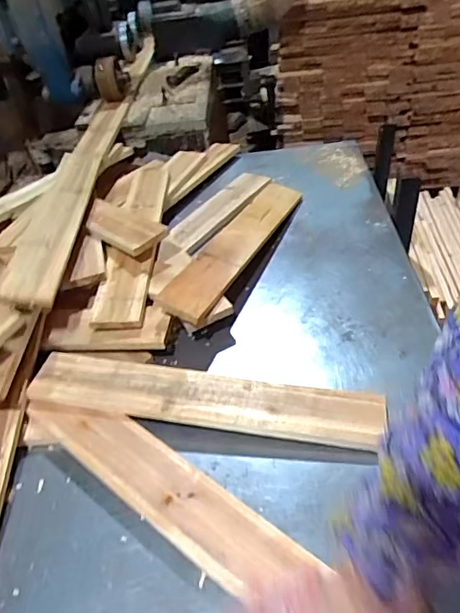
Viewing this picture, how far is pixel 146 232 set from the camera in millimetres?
821

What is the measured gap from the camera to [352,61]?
1.71 meters

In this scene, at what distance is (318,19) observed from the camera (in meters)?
1.69

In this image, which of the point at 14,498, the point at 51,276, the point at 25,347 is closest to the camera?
the point at 14,498

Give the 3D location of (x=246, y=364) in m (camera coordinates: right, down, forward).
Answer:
(0.024, 0.087, 0.699)

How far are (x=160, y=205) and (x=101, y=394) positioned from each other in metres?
0.48

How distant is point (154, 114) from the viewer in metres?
1.25

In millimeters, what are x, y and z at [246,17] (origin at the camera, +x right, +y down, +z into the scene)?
(56, -1003, 1627)

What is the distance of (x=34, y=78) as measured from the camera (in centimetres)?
119.7

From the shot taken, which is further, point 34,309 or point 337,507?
point 34,309

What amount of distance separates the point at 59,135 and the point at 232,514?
114.6 cm

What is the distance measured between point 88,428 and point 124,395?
62 mm

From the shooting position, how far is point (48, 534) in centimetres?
54.8

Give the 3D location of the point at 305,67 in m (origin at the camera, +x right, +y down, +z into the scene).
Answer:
(0.287, -0.905, 1.779)

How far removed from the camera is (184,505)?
531mm

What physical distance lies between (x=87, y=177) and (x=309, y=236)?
0.50 m

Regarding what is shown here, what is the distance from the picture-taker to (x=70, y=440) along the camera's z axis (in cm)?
60.8

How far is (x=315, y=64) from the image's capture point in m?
1.76

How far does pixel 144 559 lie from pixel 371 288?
54.6cm

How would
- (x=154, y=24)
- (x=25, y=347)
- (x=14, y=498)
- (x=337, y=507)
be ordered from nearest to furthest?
(x=337, y=507), (x=14, y=498), (x=25, y=347), (x=154, y=24)

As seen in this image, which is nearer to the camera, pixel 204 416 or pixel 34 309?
pixel 204 416

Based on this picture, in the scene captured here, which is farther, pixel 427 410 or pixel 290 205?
pixel 290 205

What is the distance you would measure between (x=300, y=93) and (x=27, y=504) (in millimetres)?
1725
